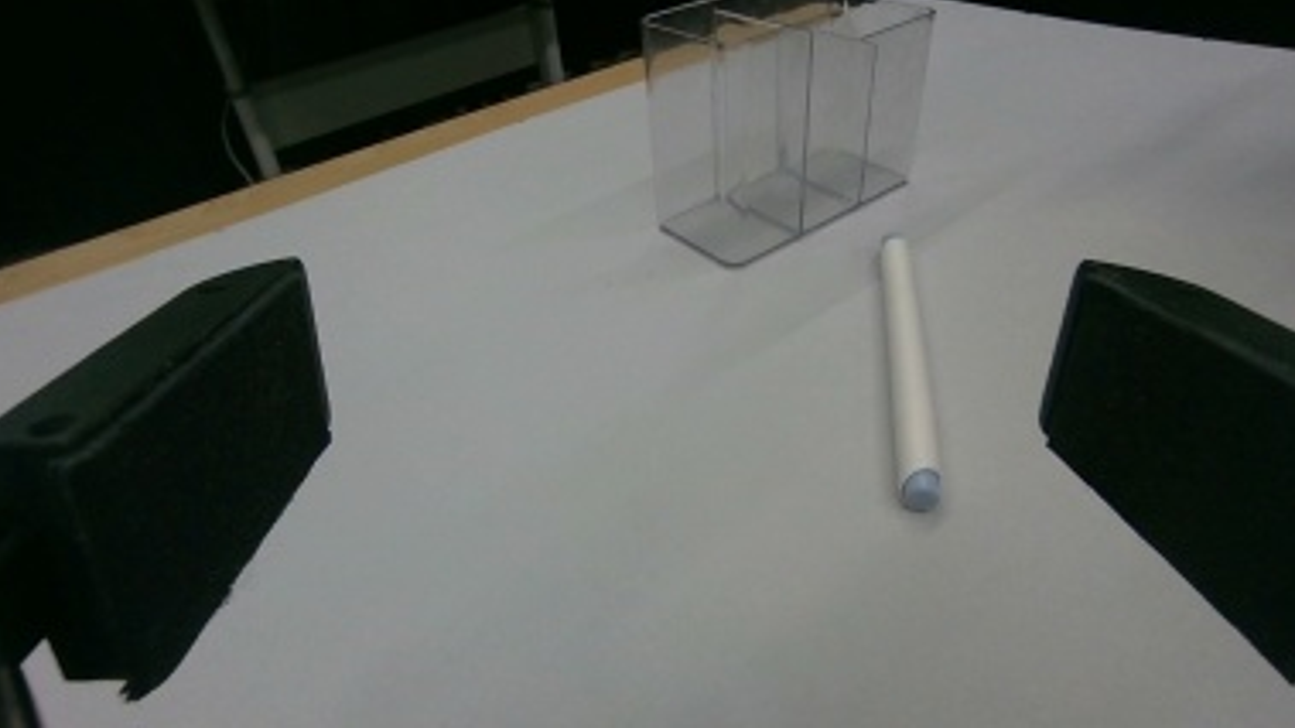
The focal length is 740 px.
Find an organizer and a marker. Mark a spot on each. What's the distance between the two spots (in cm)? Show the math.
Organizer: pixel (787, 59), depth ≈ 30.3 cm
Marker: pixel (914, 411), depth ≈ 23.7 cm
Gap in the image plane ≈ 13.8 cm
Depth gap = 30.3 - 23.7 = 6.6 cm
Straight-line distance = sqrt(gap in the image plane^2 + depth gap^2) = sqrt(13.8^2 + 6.6^2) = 15.3 cm
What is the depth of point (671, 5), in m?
2.603
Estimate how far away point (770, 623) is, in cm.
19.4
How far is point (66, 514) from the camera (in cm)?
5.4
